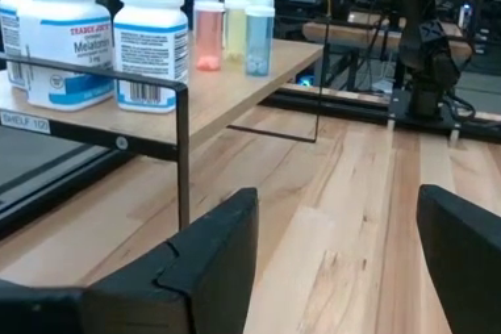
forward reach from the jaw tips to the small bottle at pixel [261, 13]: 0.341m
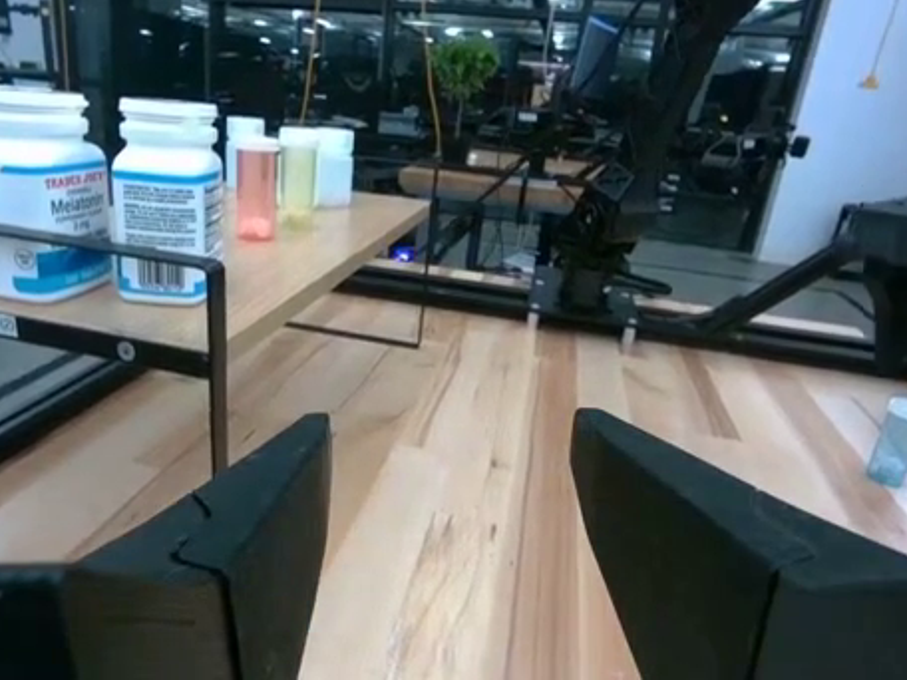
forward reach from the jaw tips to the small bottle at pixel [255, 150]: 0.300m
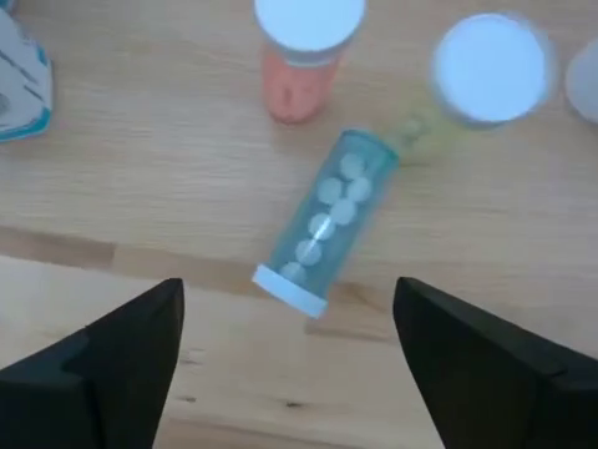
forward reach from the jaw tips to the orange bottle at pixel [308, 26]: 0.014m
